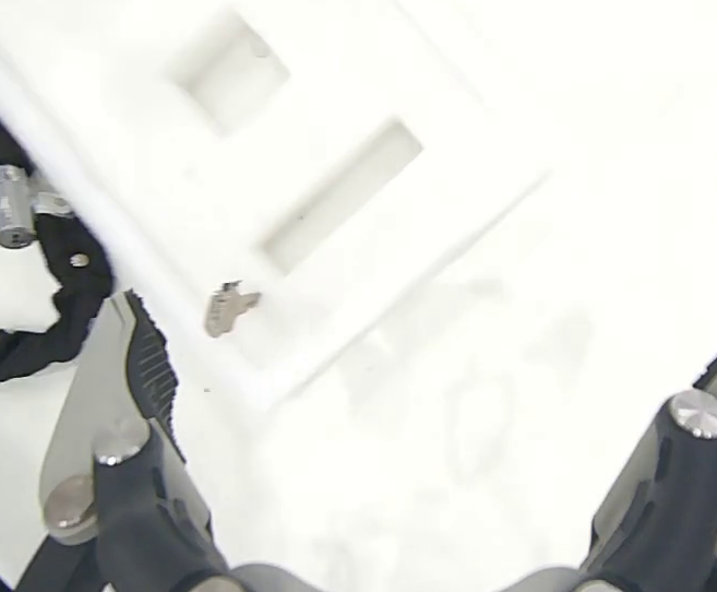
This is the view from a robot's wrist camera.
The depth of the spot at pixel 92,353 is 0.108 m.
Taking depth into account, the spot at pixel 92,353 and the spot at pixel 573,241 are 0.233 m apart.
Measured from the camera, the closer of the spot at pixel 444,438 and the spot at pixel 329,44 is the spot at pixel 329,44.
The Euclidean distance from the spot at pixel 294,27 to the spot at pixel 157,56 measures 0.071 m.
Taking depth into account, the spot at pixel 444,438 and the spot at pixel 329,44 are 0.221 m apart.
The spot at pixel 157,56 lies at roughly 0.271 m from the camera.
